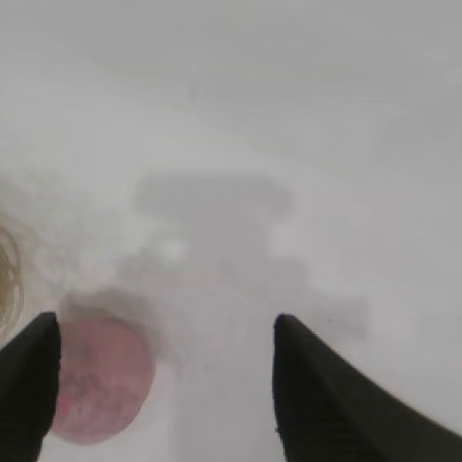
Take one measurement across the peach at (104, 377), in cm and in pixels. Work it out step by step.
Physical span ≈ 6.3 cm
Opposite edges: (99, 442), (110, 317)
Span in pixels = √((110 - 99)² + (442 - 317)²) = 125 px
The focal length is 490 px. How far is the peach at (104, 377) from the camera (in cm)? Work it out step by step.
Depth = focal length × physical span / span in pixels = 490 × 6.3 / 125 = 24.7 cm
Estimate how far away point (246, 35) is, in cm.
27.6
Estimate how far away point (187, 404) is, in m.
0.266
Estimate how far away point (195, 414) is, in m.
0.265
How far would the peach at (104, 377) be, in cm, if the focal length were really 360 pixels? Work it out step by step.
Depth = focal length × physical span / span in pixels = 360 × 6.3 / 125 = 18.1 cm
